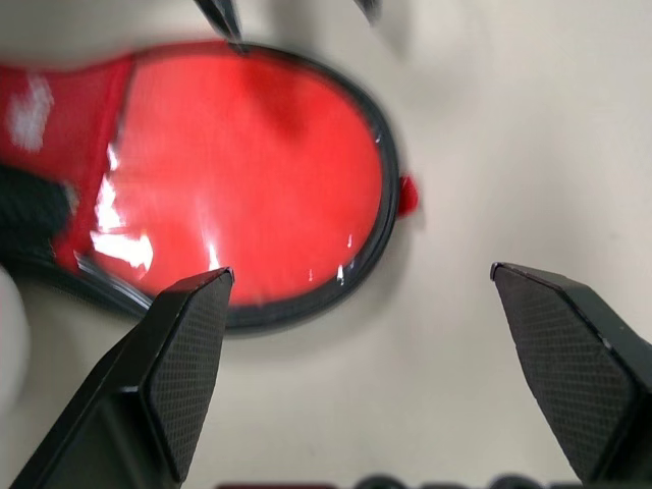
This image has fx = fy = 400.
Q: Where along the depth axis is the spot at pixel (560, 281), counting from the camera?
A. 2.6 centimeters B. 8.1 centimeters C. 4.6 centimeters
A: B
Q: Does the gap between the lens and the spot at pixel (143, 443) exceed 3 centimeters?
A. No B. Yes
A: B
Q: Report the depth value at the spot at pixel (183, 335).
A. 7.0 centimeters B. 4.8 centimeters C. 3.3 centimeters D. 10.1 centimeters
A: A
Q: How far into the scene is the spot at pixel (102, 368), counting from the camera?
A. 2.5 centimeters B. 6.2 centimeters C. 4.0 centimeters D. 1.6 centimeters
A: B
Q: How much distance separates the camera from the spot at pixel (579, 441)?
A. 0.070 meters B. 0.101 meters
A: A
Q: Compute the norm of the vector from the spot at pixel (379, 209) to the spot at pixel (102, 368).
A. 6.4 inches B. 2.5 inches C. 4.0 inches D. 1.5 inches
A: A
